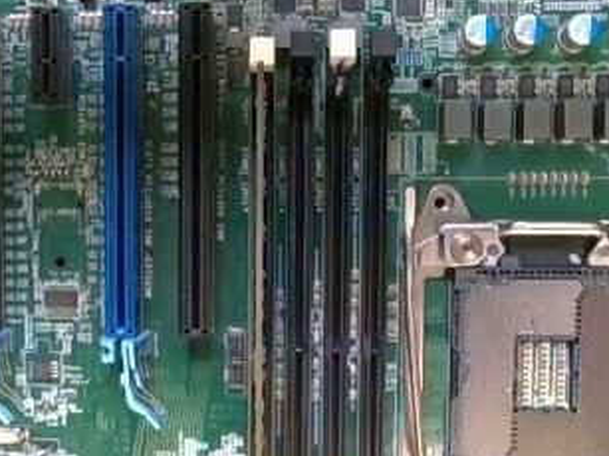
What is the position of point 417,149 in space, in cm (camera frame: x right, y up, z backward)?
(3.0, 2.1, -22.1)

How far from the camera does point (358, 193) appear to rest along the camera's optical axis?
8.64 inches

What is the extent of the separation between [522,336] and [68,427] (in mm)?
130

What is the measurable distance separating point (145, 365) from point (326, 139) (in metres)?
0.08

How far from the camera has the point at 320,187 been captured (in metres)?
0.22

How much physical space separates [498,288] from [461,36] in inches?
2.70

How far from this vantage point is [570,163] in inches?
8.80

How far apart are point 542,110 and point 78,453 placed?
15.9cm

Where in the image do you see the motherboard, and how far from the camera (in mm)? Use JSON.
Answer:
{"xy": [52, 232], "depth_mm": 216}

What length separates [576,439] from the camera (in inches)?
8.71

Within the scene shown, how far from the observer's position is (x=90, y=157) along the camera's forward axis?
0.713ft

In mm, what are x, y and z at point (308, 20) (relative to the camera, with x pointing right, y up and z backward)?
(1, 57, -221)

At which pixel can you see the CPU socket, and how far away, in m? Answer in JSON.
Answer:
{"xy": [548, 369], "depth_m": 0.222}

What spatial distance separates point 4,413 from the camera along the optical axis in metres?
0.20

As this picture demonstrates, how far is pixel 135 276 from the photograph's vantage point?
0.700 ft

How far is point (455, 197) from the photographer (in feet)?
0.72
